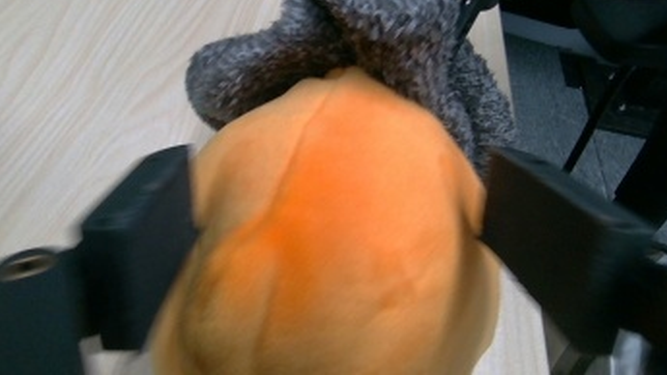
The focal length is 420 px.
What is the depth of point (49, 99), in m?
0.285
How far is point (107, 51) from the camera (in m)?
0.318
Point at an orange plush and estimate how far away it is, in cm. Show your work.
Position in the image: (337, 283)
Endpoints: (196, 221), (480, 221)
Apparent size = 480 - 196 = 284 px
Physical size ~ 6.4 cm
Depth = focal length * physical size / apparent size = 420 * 6.4 / 284 = 9.5 cm
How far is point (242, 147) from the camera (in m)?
0.092
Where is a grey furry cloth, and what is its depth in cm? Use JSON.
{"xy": [372, 4], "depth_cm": 11.0}
